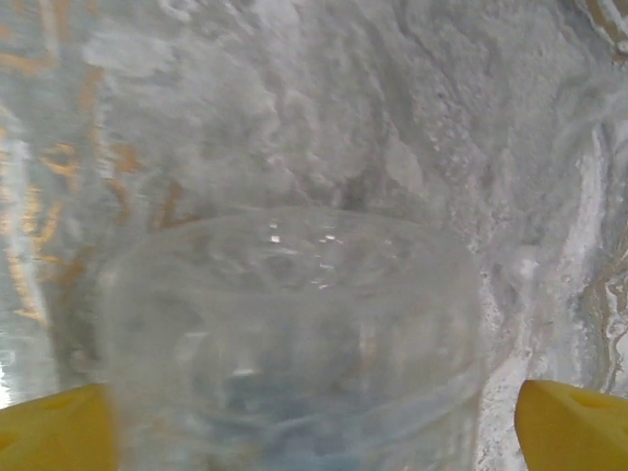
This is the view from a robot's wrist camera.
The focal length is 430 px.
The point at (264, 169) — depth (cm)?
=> 10.3
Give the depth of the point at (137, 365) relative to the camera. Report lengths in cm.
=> 10.1
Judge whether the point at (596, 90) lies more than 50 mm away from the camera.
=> yes
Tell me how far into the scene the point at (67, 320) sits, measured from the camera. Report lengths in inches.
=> 3.9
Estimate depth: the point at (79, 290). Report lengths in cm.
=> 9.8
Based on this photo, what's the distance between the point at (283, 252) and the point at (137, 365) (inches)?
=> 1.7
